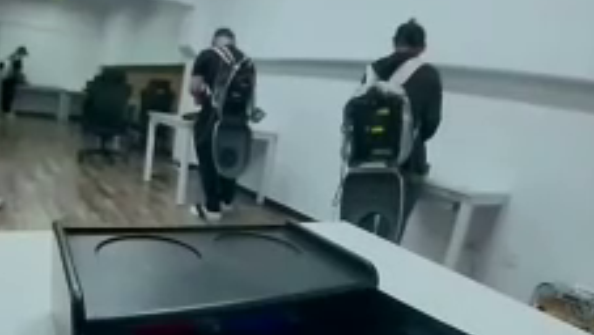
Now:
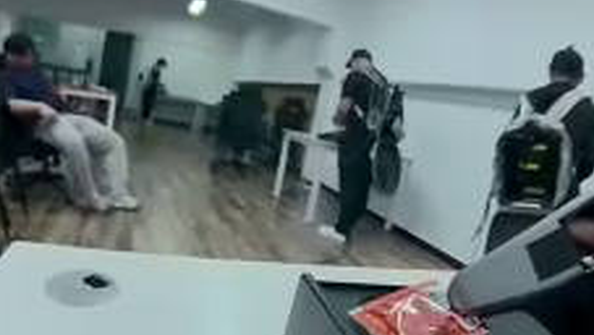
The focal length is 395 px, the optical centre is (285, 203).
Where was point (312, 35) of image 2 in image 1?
[175, 14]
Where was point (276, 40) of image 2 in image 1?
[138, 21]
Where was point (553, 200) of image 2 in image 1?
[397, 159]
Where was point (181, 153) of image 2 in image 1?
[47, 144]
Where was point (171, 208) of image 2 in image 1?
[36, 203]
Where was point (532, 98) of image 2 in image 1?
[377, 67]
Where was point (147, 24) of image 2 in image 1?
[4, 11]
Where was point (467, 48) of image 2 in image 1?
[322, 23]
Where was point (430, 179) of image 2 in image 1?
[294, 151]
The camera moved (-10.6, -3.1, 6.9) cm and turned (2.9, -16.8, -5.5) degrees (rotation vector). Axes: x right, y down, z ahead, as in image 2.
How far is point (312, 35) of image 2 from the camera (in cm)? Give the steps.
Same point in image 1: (175, 14)
Lens distortion: too large to triangulate
Depth by eye ~ 491.9 cm
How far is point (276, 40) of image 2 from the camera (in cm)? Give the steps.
Same point in image 1: (138, 21)
Lens distortion: too large to triangulate
Depth by eye ~ 527.9 cm
